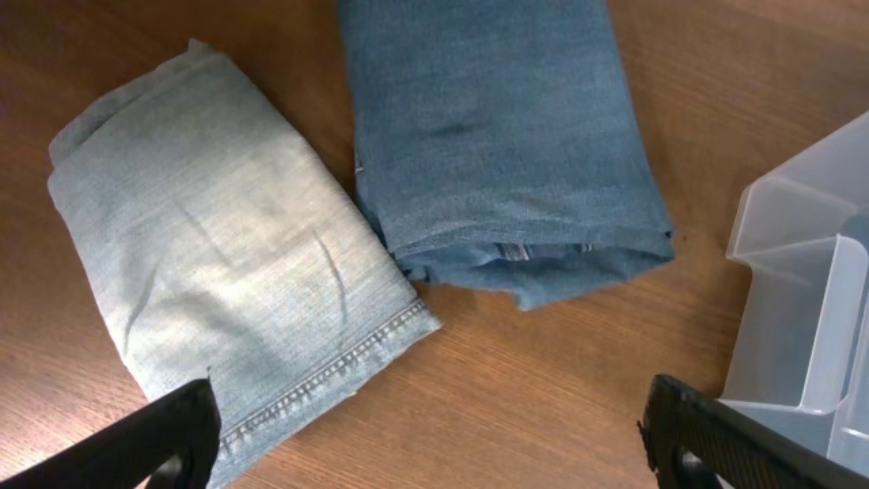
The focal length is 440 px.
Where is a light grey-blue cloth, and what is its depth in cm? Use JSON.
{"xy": [254, 294], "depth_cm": 26.6}
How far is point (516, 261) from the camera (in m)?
0.287
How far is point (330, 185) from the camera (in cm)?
28.9
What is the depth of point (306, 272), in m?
0.269
